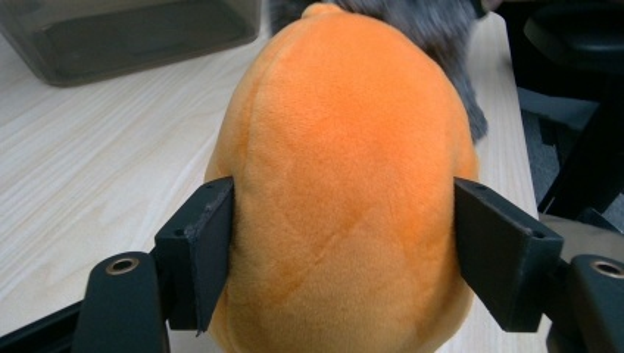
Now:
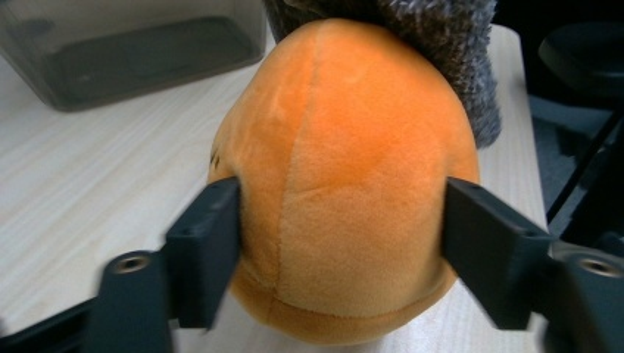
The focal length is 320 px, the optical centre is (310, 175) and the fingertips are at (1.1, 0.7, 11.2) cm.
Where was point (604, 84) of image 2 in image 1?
[584, 57]
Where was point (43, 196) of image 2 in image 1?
[43, 165]
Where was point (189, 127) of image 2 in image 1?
[187, 101]
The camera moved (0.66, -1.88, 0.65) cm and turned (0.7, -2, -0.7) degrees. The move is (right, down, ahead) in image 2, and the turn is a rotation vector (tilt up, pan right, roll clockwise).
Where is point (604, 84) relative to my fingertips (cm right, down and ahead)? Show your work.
Same point in image 1: (584, 57)
Lens distortion: small
Without the rotation = (584, 57) rotated by (-0.7, 2, 0.7) degrees = (604, 61)
Shift in y = 61 - 84 = -23 px
Pixels from centre = 61 - 175 = -114 px
Depth = (focal length * move down - pixels from centre * move ahead) / shift = (320 * (-1.88) - (-114) * 0.65) / (-23) = (-601.6 - (-74.1)) / (-23) = -527.5 / (-23) = 22.9 cm
Right of the camera: about 21.2 cm
Down from the camera: about -6.6 cm
Offset = (right, down, depth) - fingertips = (21.2, -6.6, 22.9) - (1.1, 0.7, 11.2) = (20.1, -7.3, 11.7) cm
Would the fingertips close on that exact spot? no
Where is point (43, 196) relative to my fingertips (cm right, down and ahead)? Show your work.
Same point in image 1: (43, 165)
Lens distortion: small
Without the rotation = (43, 165) rotated by (-0.7, 2, 0.7) degrees = (62, 166)
Shift in y = 166 - 196 = -30 px
Pixels from centre = 166 - 175 = -9 px
Depth = (focal length * move down - pixels from centre * move ahead) / shift = (320 * (-1.88) - (-9) * 0.65) / (-30) = (-601.6 - (-5.85)) / (-30) = -595.75 / (-30) = 19.9 cm
Right of the camera: about -16.8 cm
Down from the camera: about 1.3 cm
Offset = (right, down, depth) - fingertips = (-16.8, 1.3, 19.9) - (1.1, 0.7, 11.2) = (-17.9, 0.6, 8.7) cm
Would the fingertips close on that exact spot? no
